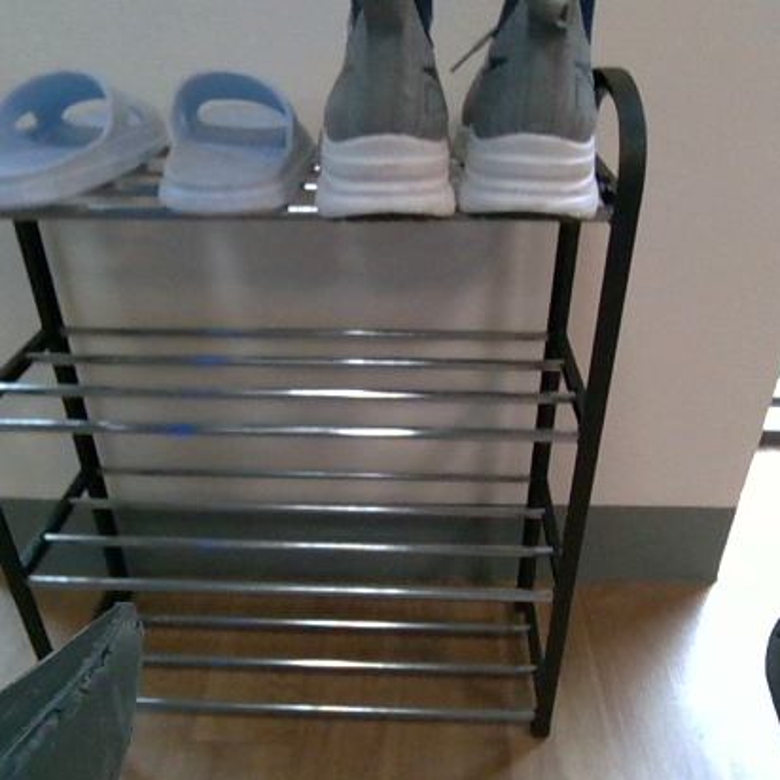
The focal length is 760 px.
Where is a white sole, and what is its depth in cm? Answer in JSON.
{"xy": [375, 175], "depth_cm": 46.2}
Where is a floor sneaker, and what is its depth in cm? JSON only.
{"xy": [387, 112], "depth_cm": 44.9}
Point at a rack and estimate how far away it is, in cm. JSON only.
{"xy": [455, 635], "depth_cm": 90.2}
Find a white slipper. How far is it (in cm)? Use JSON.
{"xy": [84, 150], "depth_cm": 48.7}
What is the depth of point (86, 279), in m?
0.749
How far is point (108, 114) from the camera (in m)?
0.522
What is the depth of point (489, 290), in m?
0.743
